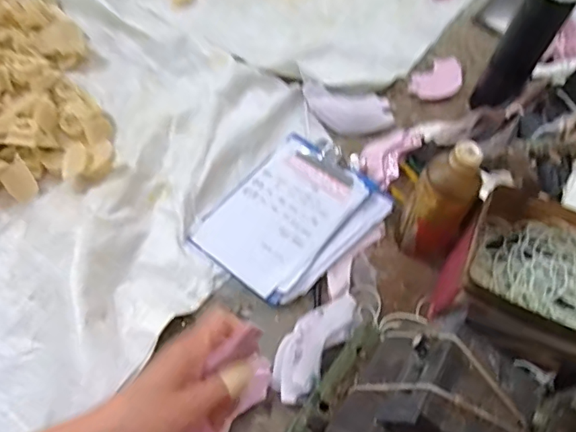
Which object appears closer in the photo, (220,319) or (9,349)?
(220,319)

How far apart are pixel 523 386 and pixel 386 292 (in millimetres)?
265

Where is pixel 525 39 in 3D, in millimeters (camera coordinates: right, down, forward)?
(327, -243, 711)

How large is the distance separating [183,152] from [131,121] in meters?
0.11

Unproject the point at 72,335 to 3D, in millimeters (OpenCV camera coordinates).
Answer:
(-230, 127, 554)

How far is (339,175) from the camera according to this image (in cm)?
70.7

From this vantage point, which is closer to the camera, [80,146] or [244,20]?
[80,146]

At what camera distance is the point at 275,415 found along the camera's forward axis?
0.57 metres

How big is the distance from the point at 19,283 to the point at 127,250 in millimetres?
127

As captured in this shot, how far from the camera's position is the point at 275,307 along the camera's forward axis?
0.63m

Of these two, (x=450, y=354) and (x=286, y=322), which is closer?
(x=450, y=354)

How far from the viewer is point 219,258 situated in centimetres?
65.7

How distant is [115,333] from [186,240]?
0.485 ft

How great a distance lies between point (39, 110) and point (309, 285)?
43.5 cm

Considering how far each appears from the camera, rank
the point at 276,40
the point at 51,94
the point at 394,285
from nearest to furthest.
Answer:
the point at 394,285 → the point at 51,94 → the point at 276,40

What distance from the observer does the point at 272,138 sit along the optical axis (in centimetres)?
75.0

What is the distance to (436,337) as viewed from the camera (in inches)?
16.03

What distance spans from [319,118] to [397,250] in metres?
0.23

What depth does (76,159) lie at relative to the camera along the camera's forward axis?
67.4 cm

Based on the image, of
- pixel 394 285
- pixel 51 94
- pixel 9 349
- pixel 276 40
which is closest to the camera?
pixel 9 349

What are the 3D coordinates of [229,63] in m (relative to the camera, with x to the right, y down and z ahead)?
(-0.089, -0.232, 0.788)

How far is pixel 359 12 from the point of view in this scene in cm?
92.6

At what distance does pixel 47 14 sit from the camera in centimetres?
80.9
